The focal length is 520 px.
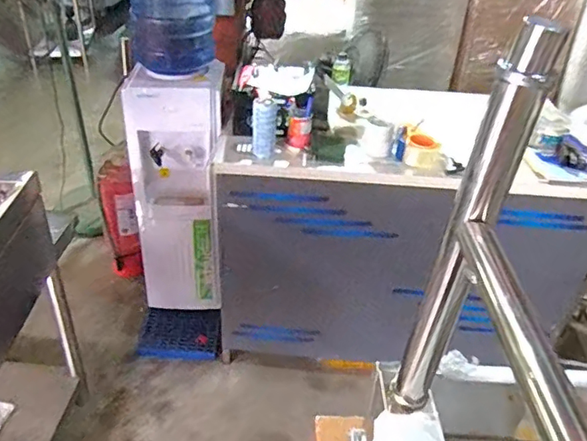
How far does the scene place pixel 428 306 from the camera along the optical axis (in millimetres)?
581

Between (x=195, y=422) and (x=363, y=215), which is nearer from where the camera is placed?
(x=363, y=215)

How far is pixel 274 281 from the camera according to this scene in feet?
5.863

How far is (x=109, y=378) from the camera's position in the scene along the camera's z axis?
1.884 metres

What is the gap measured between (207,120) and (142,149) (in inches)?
9.87

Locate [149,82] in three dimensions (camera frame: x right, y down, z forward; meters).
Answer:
(-0.454, -0.436, 1.594)

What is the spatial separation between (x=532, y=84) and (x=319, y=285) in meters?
1.454

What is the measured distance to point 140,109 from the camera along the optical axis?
163.1cm

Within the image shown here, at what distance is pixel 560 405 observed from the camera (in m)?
0.346

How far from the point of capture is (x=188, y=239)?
1.983 metres

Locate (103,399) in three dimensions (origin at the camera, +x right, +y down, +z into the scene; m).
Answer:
(-0.671, 0.630, 1.811)

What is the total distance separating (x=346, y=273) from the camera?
179.7 centimetres

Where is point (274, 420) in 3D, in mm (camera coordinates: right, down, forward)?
(-66, 687, 1817)

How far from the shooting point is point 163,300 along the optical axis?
2168 mm

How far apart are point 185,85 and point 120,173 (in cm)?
61.1

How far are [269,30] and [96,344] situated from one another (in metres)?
1.433

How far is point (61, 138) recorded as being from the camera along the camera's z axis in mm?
2656

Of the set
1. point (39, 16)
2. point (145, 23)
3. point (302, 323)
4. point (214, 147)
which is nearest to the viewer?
point (145, 23)

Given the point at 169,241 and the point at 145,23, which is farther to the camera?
the point at 169,241

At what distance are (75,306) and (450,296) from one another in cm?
207.2

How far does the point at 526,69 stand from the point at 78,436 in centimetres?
175.3

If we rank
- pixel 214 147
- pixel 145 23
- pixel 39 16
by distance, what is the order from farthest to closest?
pixel 39 16
pixel 214 147
pixel 145 23

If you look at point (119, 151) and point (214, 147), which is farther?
point (119, 151)
